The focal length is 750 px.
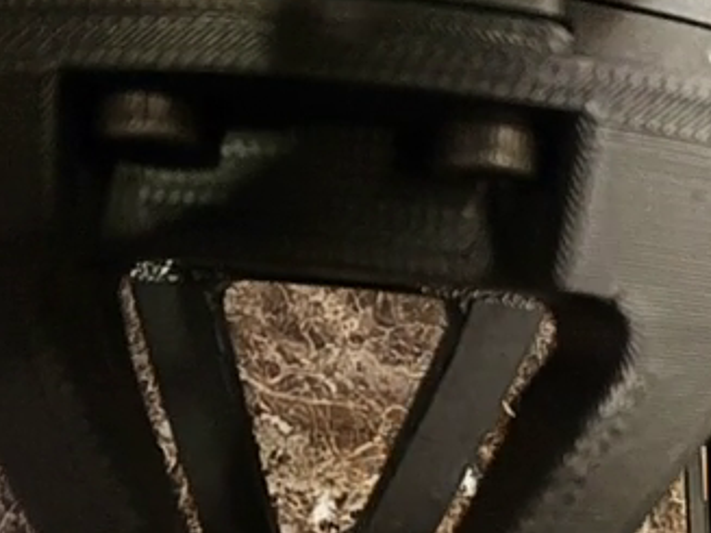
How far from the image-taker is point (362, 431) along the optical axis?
334mm

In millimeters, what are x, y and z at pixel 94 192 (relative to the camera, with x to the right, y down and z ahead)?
(-17, -5, 47)

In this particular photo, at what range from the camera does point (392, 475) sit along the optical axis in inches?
4.06

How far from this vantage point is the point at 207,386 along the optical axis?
102 mm

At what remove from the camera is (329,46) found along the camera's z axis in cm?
4.1

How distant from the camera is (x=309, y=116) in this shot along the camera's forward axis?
4.8 cm

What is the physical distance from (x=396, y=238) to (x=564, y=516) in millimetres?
23

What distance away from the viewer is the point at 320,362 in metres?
0.357

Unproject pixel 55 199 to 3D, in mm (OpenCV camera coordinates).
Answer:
(-18, -4, 43)

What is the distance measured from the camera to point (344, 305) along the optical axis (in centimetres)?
37.9

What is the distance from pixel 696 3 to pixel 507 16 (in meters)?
0.025

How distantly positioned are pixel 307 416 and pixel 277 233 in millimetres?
298

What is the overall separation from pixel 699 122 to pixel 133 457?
0.045 metres

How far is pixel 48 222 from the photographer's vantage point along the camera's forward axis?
4.3 centimetres

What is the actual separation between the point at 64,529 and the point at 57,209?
0.024m

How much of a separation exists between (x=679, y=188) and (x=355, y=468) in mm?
297

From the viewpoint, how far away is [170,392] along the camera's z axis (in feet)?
0.335

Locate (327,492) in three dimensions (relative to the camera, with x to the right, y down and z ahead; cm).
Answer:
(-1.2, 9.8, 31.5)
